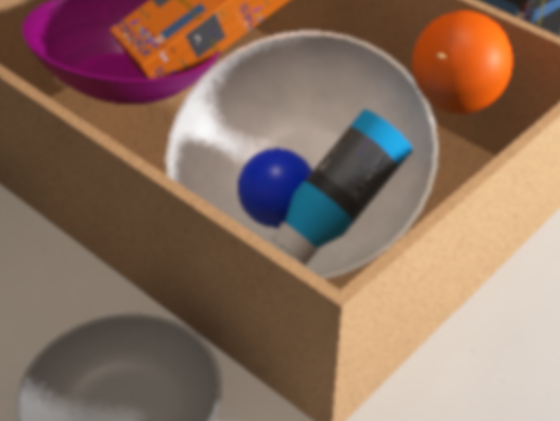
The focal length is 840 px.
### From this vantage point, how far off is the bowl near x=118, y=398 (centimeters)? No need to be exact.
roughly 51 cm

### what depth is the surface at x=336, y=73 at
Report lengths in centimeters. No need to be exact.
roughly 64 cm

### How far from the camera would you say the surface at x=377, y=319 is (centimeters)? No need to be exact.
roughly 46 cm

